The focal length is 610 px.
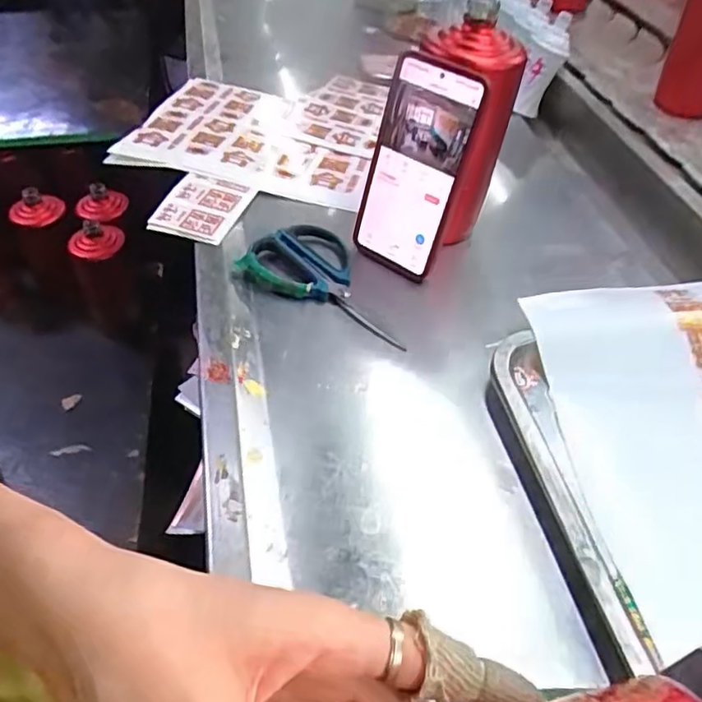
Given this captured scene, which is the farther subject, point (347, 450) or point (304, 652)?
point (347, 450)

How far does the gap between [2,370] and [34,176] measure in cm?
34.9

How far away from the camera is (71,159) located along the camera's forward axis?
1.052 m

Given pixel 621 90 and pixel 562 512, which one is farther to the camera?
pixel 621 90

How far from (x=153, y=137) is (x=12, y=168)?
0.556m

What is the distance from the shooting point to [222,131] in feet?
2.258

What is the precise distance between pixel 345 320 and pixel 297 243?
3.66 inches

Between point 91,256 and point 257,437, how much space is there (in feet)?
2.032

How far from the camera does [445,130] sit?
1.561 feet

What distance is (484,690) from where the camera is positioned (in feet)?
0.701

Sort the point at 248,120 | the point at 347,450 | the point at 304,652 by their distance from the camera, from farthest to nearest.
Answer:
the point at 248,120
the point at 347,450
the point at 304,652

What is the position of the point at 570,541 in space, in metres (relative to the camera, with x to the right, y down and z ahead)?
(0.129, 0.112, 0.356)

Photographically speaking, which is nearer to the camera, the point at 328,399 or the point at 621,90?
the point at 328,399

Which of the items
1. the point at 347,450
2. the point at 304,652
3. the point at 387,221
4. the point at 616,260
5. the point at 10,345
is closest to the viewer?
the point at 304,652

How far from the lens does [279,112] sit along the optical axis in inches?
29.96

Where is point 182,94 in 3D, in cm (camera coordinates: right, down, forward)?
(-20.7, -31.3, 74.3)

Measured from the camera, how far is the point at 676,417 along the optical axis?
17.82 inches

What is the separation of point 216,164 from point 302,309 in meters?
0.224

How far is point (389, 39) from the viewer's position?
1.106 m

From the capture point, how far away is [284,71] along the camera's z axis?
1.690 meters

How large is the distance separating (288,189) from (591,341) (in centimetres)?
33.5

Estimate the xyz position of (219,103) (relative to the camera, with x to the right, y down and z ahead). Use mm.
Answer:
(-160, -302, 741)

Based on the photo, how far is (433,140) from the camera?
1.580 ft
